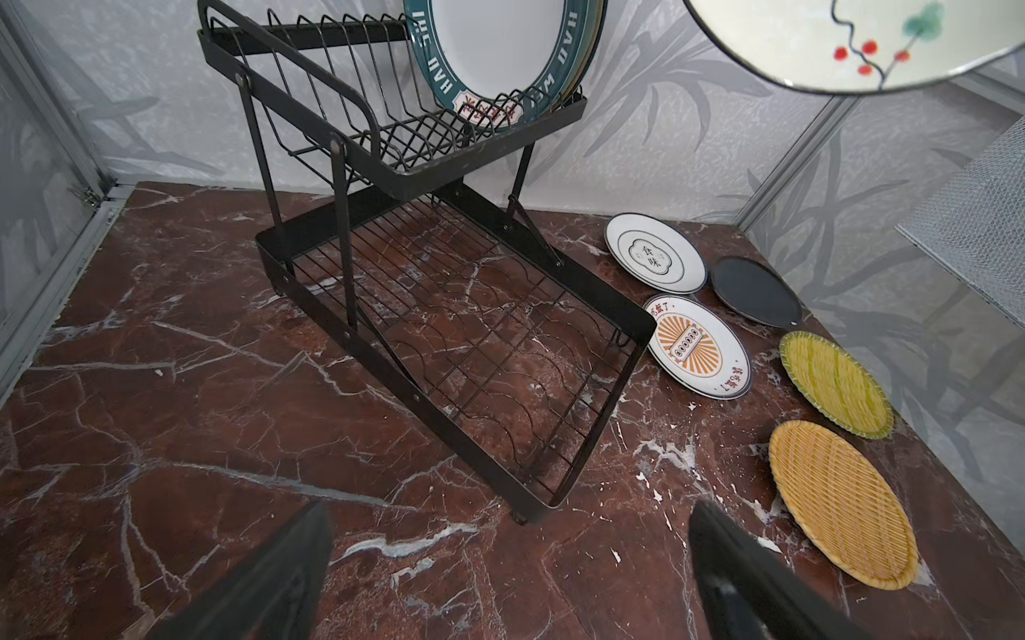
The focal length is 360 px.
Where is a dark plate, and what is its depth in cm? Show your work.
Location: (753, 292)
Endpoints: (711, 269), (805, 316)
Apparent span = √((805 − 711)² + (316 − 269)²) = 105 px
Physical span ≈ 18.6 cm
Depth = focal length × physical span ÷ apparent span = 360 × 18.6 ÷ 105 = 63.8 cm
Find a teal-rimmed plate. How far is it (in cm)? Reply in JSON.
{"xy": [499, 56], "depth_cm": 37.5}
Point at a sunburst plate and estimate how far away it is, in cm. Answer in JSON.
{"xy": [695, 348], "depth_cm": 55.2}
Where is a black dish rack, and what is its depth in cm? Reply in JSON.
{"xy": [599, 294], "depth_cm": 50.5}
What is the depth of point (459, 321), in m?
0.47
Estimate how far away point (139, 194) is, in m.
0.47
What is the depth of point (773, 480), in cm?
45.2
